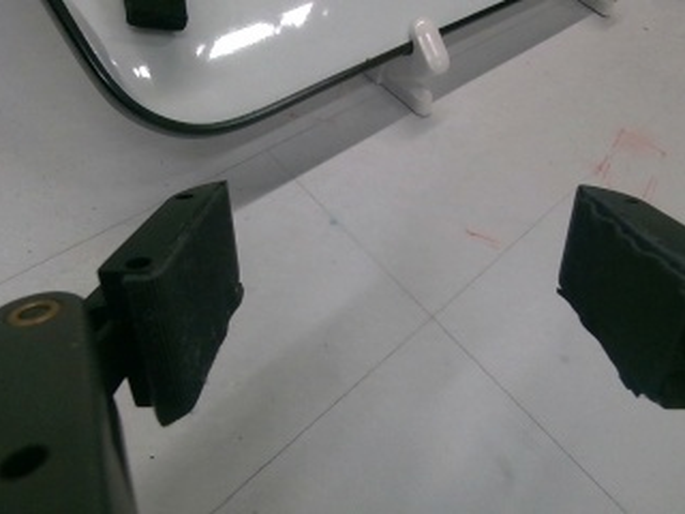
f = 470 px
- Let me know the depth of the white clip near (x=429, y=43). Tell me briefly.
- 18.3 cm or so.
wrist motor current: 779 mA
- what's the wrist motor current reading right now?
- the wrist motor current is 779 mA.
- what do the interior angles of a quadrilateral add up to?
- they add up to 360 degrees.
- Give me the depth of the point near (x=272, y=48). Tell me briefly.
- Depth: 15.5 cm.
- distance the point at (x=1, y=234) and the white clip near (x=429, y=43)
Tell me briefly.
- Around 16.5 cm, point to point.
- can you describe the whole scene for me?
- two dark gripper fingers reach in from the left and right over a pale surface marked with thin crossing lines and a few faint red scribbles. at the top there's a shiny white panel with a dark rim and a rounded corner, with a white support at its edge. a small dark block-like thing sits at the top left over the panel.
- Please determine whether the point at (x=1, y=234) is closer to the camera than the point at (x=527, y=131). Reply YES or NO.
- YES
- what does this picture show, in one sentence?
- a robot gripper's dark fingers are spread apart above a light surface with thin lines on it, near a glossy white panel with a dark edge.
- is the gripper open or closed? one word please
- open
